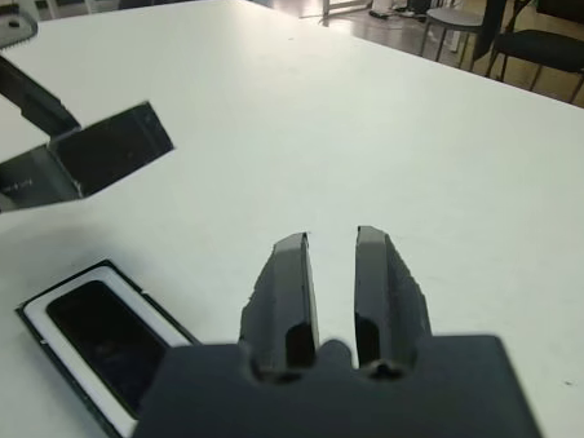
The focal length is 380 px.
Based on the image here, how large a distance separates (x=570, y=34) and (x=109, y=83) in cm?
235.0

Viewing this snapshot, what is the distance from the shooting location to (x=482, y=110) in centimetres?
45.1

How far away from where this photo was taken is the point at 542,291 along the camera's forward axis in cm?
22.5

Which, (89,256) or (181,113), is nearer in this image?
(89,256)

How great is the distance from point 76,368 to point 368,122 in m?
0.352

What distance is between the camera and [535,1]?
2.020 metres

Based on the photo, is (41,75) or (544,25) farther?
(544,25)

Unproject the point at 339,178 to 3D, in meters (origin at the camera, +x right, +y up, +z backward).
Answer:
(0.041, 0.034, -0.332)

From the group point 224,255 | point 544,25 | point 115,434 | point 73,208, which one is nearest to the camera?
point 115,434

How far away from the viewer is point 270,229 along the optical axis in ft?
0.912

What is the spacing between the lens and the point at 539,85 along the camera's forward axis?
2.070 m

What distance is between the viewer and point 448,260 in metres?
0.249

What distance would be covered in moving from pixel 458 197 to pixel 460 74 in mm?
328

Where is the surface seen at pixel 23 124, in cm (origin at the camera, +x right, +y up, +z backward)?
(-25.1, 8.7, -40.5)

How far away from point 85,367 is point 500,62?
2.578 meters

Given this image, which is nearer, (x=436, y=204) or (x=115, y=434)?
(x=115, y=434)

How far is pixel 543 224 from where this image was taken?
0.915 feet

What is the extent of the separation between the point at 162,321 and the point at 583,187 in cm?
35.6

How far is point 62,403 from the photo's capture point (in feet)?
0.592

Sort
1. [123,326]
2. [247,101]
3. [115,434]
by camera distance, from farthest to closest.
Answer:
[247,101] → [123,326] → [115,434]

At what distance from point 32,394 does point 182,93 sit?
0.369 m

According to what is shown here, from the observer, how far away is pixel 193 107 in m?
0.446

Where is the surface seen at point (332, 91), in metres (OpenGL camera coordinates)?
(0.052, 0.159, -0.494)
